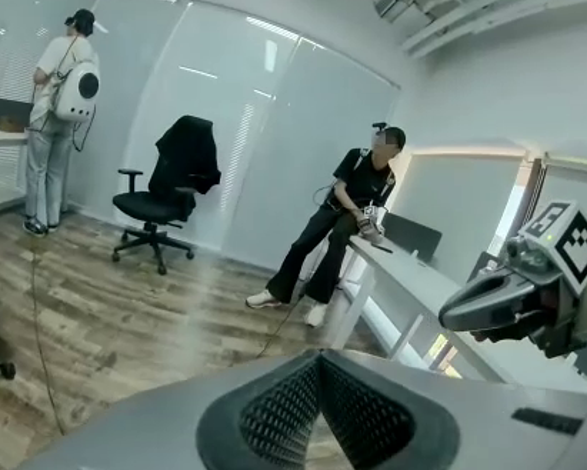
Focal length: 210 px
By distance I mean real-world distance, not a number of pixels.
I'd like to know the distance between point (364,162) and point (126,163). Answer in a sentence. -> The 3D distance between point (364,162) and point (126,163) comes to 210.7 centimetres.
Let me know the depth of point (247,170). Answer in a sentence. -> In this image, the depth of point (247,170) is roughly 195.7 centimetres.
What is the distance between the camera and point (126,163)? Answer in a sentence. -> The camera sees point (126,163) at a depth of 175.1 centimetres.
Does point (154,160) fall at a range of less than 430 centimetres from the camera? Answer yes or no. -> yes
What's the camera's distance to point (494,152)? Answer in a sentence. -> The distance between the lens and point (494,152) is 112.6 centimetres.
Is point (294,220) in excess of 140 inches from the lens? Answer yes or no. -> no
